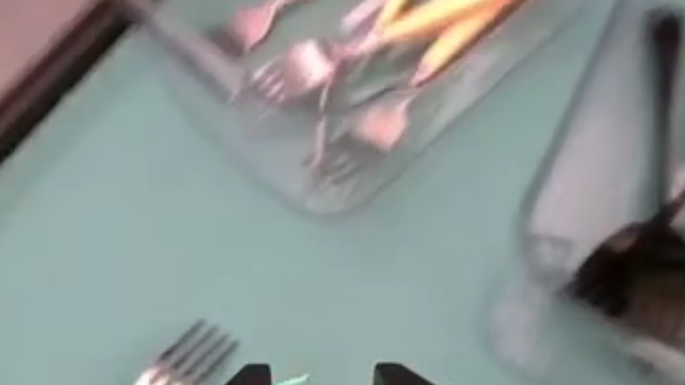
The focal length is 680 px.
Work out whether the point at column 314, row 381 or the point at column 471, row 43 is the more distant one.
The point at column 471, row 43
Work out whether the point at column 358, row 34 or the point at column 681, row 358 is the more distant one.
The point at column 358, row 34
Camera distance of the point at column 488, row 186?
35.8 centimetres
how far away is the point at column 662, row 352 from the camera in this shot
31.1 centimetres
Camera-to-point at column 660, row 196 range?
35.3 centimetres
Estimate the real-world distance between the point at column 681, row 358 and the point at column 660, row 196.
8.2 centimetres
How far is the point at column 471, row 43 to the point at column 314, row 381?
20.9 centimetres
